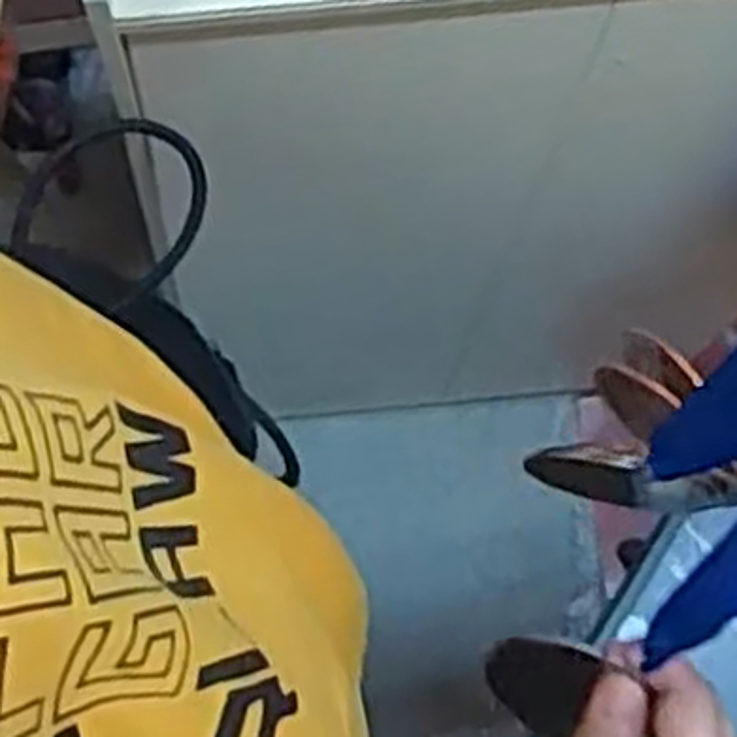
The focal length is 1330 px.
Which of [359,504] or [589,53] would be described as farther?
[359,504]

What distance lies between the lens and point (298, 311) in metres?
1.08

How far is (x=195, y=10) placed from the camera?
23.37 inches

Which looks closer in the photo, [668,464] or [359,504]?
[668,464]

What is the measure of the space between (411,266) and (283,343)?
19.0cm

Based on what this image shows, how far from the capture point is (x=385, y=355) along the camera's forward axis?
1108mm

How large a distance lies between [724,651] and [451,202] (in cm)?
35.4

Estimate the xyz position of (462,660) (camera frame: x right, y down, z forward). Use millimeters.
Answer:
(83, 263, 1253)

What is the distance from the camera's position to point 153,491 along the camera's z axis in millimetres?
349

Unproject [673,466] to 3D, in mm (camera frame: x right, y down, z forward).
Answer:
(103, 32, 470)

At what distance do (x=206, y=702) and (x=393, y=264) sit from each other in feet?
2.21

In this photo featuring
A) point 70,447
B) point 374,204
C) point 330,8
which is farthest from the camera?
point 374,204

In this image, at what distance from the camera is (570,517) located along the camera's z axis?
1258mm

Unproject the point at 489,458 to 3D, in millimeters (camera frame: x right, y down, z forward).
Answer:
(112, 84, 1281)

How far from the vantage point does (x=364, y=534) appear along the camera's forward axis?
1298 mm

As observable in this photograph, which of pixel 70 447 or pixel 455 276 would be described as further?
pixel 455 276

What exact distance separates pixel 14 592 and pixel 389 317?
2.652ft

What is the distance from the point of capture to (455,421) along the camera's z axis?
1289mm

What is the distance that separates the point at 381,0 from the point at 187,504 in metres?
0.32

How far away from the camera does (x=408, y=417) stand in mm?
1300

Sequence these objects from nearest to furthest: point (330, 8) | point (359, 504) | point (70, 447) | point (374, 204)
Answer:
1. point (70, 447)
2. point (330, 8)
3. point (374, 204)
4. point (359, 504)

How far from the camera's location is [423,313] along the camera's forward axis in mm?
1038

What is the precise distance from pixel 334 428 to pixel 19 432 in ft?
3.42
